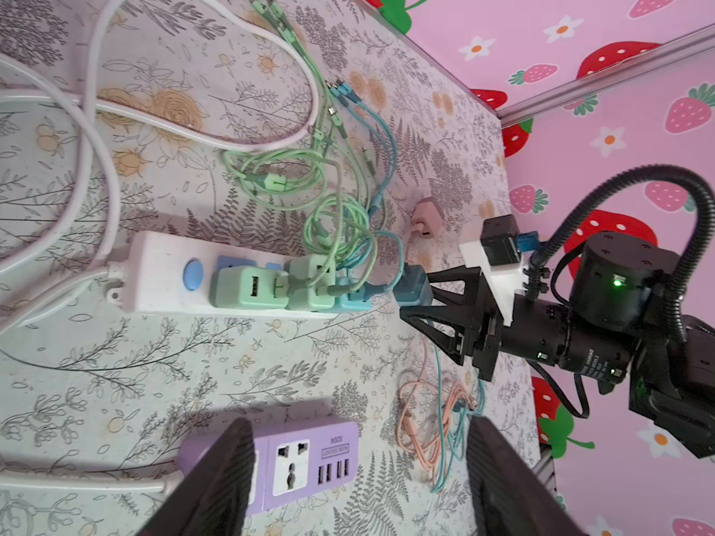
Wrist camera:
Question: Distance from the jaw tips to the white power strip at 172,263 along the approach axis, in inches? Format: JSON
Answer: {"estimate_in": 5.8}

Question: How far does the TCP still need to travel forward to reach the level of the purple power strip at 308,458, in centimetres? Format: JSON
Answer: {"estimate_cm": 12.1}

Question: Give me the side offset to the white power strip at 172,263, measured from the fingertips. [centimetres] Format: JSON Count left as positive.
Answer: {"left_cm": 13.2}

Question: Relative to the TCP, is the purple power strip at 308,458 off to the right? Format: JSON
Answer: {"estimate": false}

